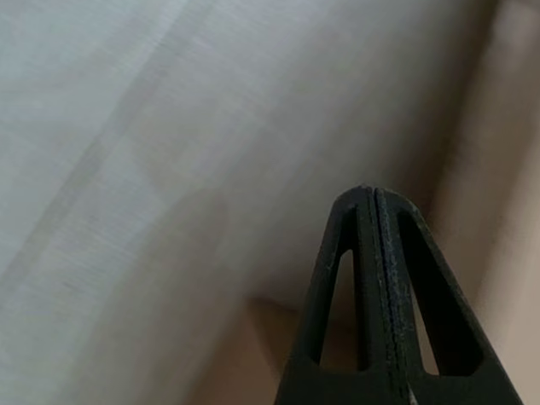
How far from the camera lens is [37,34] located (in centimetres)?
23.0

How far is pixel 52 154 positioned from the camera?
0.240 metres

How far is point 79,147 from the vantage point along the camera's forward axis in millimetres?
243

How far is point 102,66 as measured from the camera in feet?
0.784

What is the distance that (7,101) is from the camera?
231mm

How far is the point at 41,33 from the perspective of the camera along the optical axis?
0.230m

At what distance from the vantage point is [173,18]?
0.243m

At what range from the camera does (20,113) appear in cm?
23.3

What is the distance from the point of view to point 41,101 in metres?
0.235
